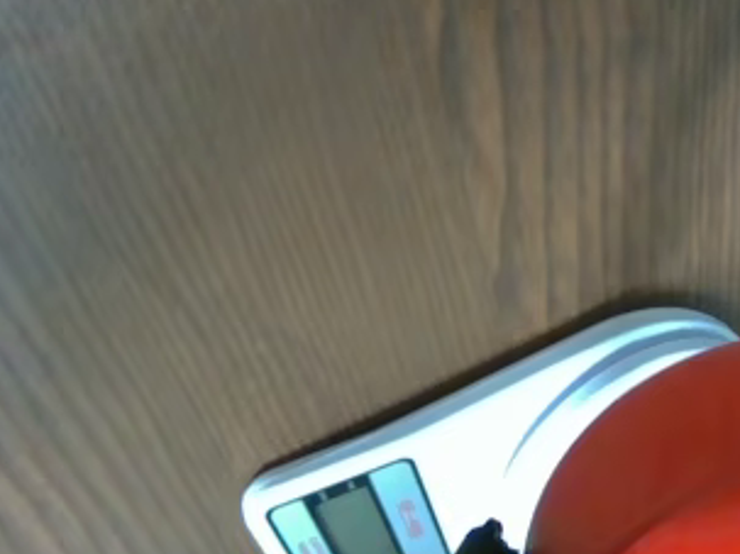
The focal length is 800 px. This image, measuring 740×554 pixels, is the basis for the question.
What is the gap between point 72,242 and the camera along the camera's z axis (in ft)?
0.78

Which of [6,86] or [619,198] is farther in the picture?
[619,198]

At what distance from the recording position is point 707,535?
0.335ft

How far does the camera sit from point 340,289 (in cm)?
27.2

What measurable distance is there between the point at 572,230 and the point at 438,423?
0.285 feet

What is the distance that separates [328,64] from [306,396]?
0.12 metres

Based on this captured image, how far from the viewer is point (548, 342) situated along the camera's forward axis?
0.32m

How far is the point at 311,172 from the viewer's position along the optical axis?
248 mm

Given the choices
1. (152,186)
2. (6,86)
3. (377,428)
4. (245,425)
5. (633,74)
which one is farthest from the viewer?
(377,428)

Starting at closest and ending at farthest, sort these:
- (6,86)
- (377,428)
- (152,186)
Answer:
(6,86) → (152,186) → (377,428)

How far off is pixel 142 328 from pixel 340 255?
0.06 metres

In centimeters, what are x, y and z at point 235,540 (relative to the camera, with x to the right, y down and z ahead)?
(-4.9, 9.9, 31.2)

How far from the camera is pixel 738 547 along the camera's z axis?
10.2 centimetres

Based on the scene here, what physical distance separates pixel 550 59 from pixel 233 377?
14.7cm

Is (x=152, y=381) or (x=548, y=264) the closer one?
(x=152, y=381)

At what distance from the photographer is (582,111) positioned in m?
0.27

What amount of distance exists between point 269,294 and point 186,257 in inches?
1.11

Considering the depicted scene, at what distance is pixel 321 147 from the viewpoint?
24.6 centimetres

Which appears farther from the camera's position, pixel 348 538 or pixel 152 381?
pixel 348 538

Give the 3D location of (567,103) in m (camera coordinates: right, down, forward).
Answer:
(0.067, -0.059, 0.263)

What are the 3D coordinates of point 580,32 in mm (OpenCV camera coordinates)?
(68, -80, 252)

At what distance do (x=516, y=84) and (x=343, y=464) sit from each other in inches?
5.67

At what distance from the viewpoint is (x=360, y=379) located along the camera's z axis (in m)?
0.29
